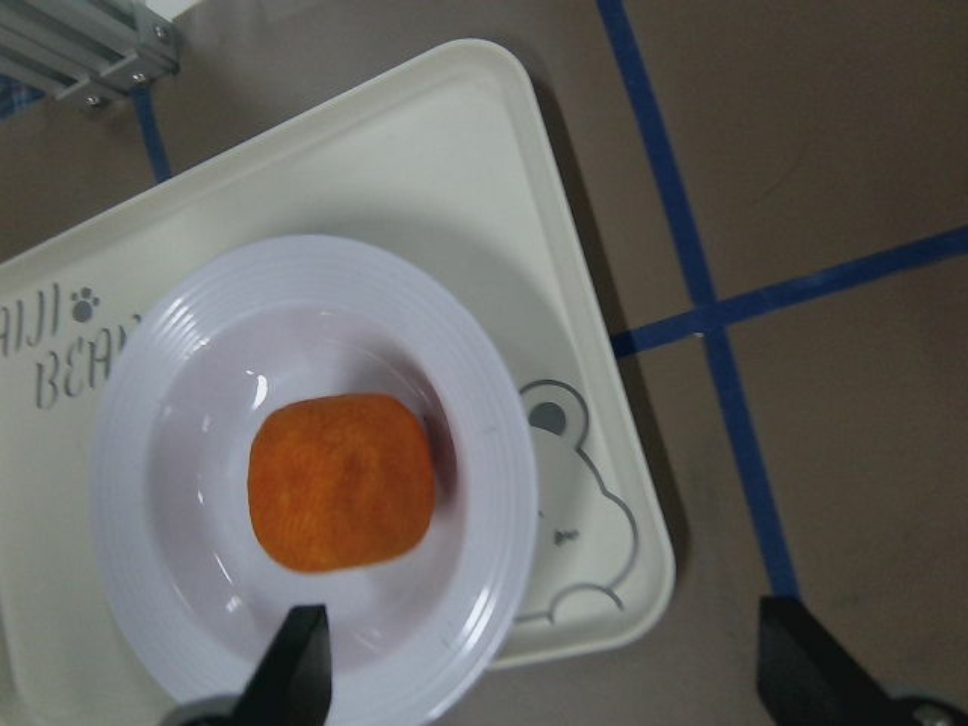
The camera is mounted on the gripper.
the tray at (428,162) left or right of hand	left
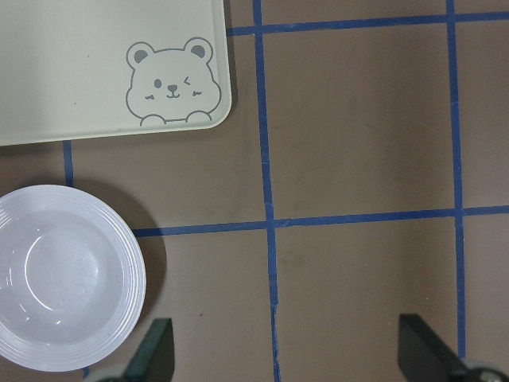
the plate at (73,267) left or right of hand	left
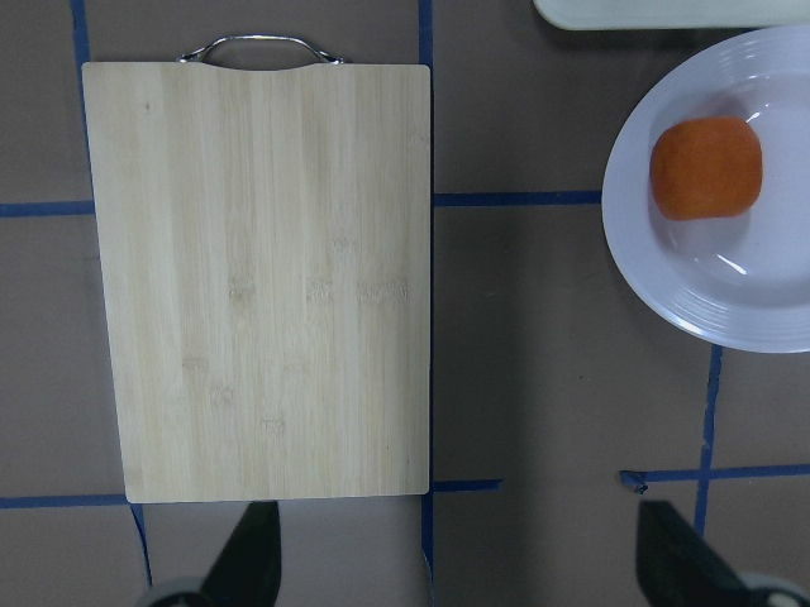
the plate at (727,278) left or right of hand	right
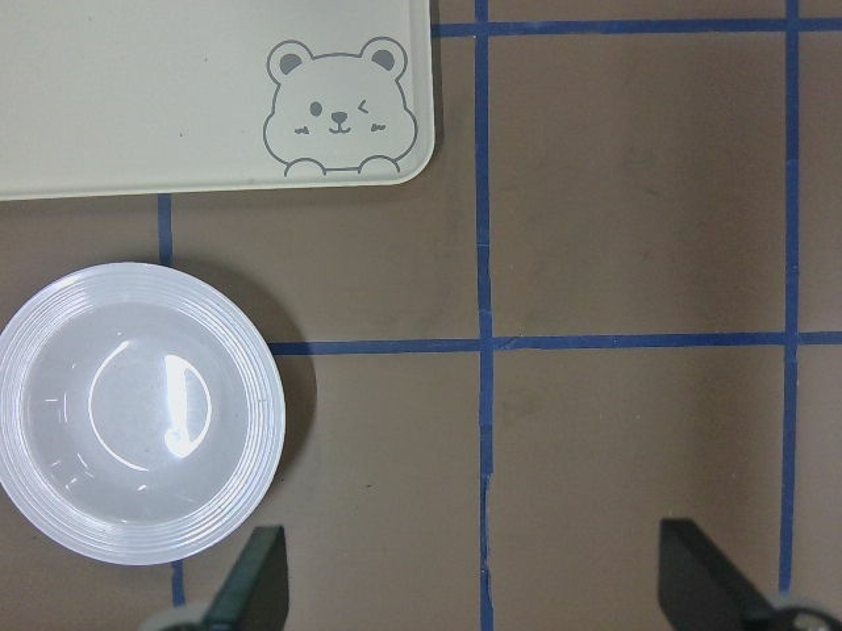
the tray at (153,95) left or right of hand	left
